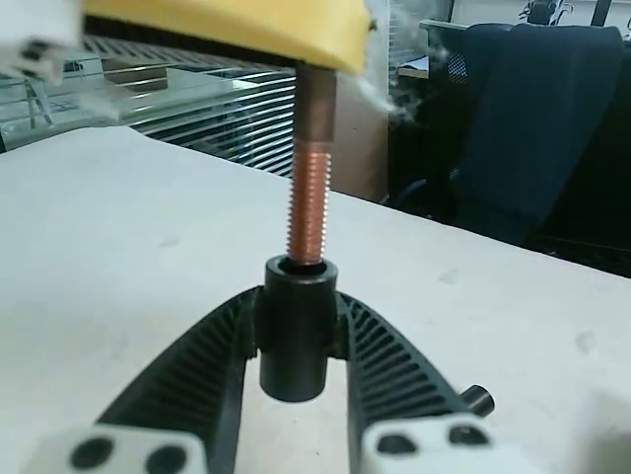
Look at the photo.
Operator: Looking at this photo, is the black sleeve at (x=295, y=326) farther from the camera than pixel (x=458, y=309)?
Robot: no
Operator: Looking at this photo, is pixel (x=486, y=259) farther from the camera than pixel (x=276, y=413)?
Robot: yes
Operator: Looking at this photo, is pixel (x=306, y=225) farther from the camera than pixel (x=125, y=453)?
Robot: yes
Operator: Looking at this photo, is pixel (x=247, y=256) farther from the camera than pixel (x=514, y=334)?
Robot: yes
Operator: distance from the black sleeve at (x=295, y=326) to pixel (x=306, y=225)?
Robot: approx. 27 mm
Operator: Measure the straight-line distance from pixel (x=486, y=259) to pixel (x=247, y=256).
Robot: approx. 245 mm
